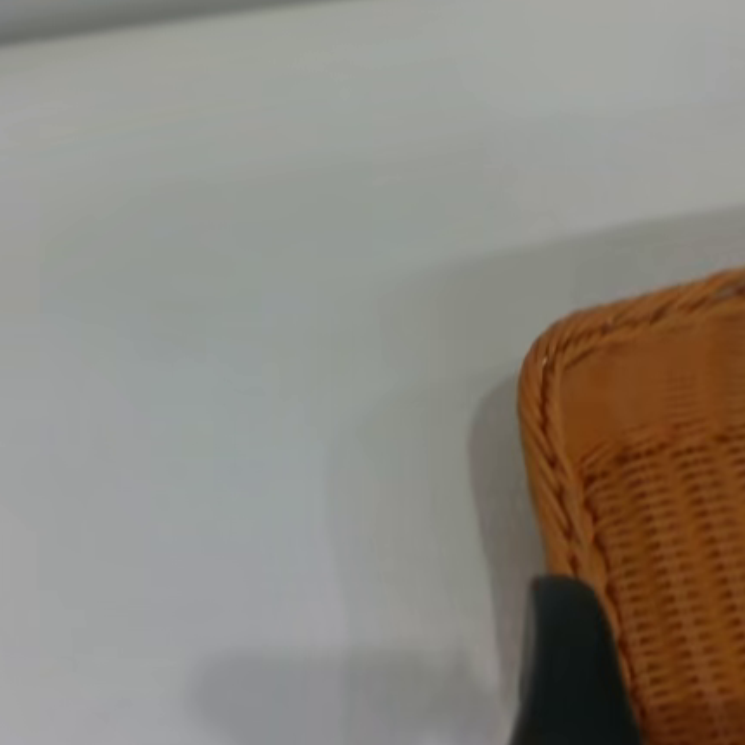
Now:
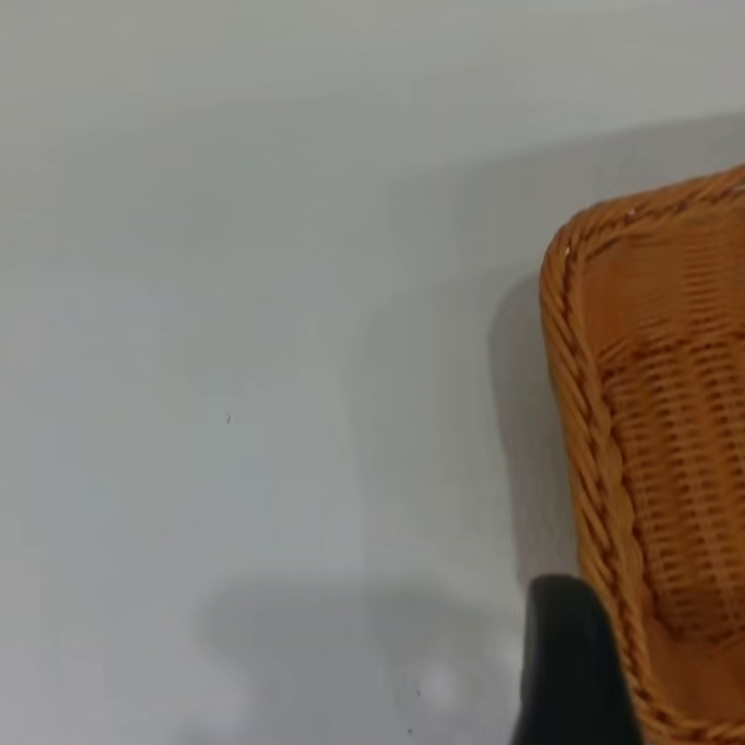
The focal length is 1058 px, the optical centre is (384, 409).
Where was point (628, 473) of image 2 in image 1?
[612, 583]
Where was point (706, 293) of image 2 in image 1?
[685, 397]
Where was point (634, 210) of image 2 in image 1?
[612, 319]
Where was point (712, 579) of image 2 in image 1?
[700, 693]
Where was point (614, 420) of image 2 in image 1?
[596, 527]
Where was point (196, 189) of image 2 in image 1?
[170, 291]
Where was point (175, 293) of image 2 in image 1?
[147, 397]
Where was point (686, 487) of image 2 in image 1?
[672, 597]
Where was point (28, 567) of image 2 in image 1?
out of view
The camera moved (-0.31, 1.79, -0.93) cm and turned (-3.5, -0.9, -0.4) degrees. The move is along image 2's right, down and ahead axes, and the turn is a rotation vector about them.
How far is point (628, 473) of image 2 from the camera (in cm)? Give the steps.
In image 1: (612, 583)
Lens distortion: small
Corrected for the turn = (612, 583) rotated by (3.5, 0.9, 0.4) degrees = (627, 519)
Disparity in y = 519 - 473 = 46 px
Pixels from centre = 519 - 409 = 110 px
Depth = (focal length × move down - pixels from centre × move ahead) / disparity = (1058 × 1.79 - 110 × (-0.93)) / 46 = (1893.82 - (-102.3)) / 46 = 1996.12 / 46 = 43.4 cm
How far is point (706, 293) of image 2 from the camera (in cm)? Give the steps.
In image 1: (685, 397)
Lens distortion: small
Corrected for the turn = (685, 397) rotated by (3.5, 0.9, 0.4) degrees = (704, 334)
Disparity in y = 334 - 293 = 41 px
Pixels from centre = 334 - 409 = -75 px
Depth = (focal length × move down - pixels from centre × move ahead) / disparity = (1058 × 1.79 - (-75) × (-0.93)) / 41 = (1893.82 - 69.75) / 41 = 1824.07 / 41 = 44.5 cm
